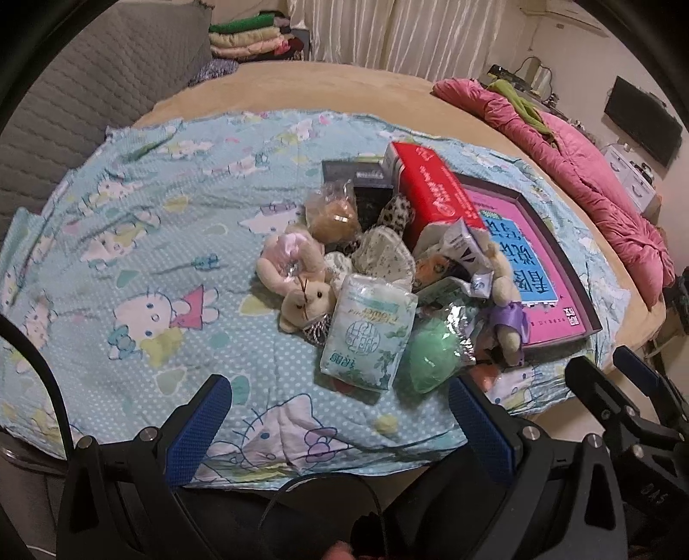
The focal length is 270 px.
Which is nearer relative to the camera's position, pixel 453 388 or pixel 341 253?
pixel 453 388

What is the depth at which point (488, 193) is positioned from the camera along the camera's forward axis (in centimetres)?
40.4

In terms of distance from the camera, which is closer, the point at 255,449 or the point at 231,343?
the point at 255,449

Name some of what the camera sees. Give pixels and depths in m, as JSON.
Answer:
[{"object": "small black box", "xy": [361, 181], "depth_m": 0.262}, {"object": "tissue pack", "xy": [368, 334], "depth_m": 0.186}, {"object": "blue cartoon-cat cloth", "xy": [142, 267], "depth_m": 0.230}, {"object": "green wrapped ball", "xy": [432, 356], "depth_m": 0.188}]

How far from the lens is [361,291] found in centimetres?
19.1

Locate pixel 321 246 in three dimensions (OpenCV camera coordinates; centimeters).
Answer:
(-1.9, -5.1, 23.9)

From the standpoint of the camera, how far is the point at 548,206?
46.4cm

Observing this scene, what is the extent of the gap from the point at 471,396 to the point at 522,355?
0.421ft

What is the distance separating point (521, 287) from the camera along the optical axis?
0.292 meters

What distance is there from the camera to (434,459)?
20.5 cm

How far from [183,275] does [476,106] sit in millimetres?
1228

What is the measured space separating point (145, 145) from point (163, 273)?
14.84 inches

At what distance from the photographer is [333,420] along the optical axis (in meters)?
0.190

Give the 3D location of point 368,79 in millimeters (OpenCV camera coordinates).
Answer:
(123, -1040, 915)

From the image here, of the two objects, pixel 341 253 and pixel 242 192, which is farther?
pixel 242 192

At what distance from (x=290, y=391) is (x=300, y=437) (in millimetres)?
37

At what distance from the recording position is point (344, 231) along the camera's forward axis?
24.7cm

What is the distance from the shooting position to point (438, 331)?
192mm
